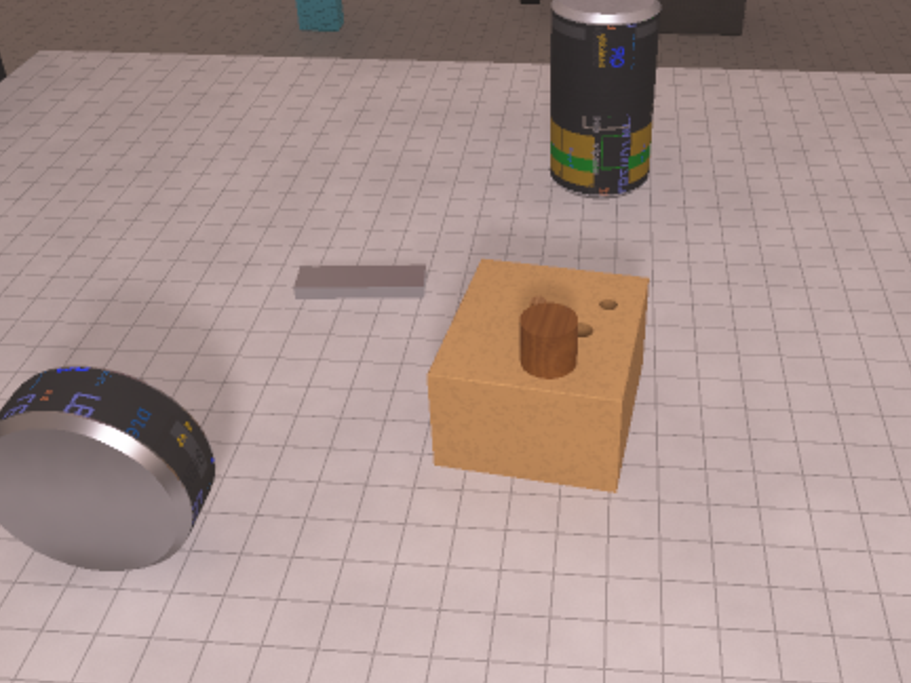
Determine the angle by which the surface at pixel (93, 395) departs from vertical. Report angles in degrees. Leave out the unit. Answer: 77
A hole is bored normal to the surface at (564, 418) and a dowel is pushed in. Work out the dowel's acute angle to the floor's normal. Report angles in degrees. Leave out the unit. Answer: 90
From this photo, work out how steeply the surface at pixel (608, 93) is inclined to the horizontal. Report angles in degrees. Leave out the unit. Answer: 90
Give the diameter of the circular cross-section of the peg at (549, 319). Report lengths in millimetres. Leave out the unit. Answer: 25
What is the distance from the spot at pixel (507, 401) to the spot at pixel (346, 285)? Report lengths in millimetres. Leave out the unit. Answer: 173
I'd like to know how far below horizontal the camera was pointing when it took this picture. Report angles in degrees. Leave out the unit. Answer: 37
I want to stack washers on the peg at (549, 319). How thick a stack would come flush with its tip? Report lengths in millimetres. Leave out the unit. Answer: 22
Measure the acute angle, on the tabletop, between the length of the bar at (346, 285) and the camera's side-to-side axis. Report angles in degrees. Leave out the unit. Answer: 3
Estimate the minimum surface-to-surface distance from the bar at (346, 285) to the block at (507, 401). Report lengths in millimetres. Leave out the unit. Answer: 55
